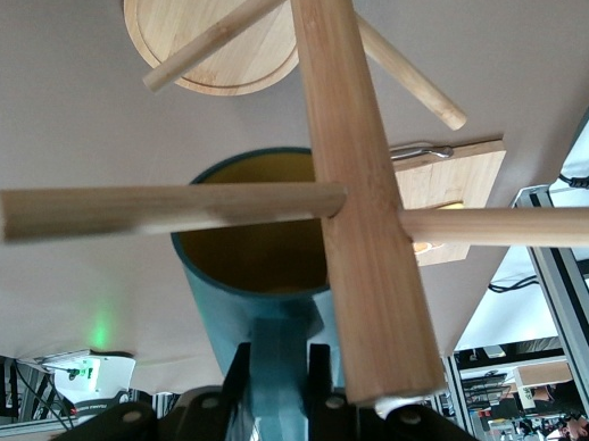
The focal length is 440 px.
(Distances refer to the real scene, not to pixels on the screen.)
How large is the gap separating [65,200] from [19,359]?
1.283 metres

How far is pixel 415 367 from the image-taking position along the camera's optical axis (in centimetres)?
10.1

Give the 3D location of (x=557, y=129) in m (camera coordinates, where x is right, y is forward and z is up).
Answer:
(0.302, 0.490, 0.105)

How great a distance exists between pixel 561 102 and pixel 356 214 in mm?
442

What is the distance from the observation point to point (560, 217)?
3.99 inches

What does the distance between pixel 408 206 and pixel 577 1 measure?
29.7 centimetres

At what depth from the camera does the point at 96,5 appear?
0.316m

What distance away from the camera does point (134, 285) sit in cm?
78.1

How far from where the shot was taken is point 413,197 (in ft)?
1.852

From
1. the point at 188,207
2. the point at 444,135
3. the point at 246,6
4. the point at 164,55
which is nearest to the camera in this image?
the point at 188,207

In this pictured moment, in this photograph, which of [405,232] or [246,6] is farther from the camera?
[246,6]

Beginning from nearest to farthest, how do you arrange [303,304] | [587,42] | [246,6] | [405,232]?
[405,232], [303,304], [246,6], [587,42]

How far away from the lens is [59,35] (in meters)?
0.336

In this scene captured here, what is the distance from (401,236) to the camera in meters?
0.117

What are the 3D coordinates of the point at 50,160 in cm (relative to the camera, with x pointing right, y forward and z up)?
(-25.2, 46.2, 6.2)

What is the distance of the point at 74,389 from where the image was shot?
1157 millimetres

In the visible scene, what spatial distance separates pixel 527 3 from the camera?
345mm

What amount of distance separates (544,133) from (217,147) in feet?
1.218

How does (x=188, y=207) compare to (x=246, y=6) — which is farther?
(x=246, y=6)

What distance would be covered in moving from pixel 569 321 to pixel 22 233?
0.588m

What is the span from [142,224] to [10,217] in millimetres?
22

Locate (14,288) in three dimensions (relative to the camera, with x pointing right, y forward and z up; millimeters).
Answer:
(-462, 740, -112)

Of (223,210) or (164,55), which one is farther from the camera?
(164,55)
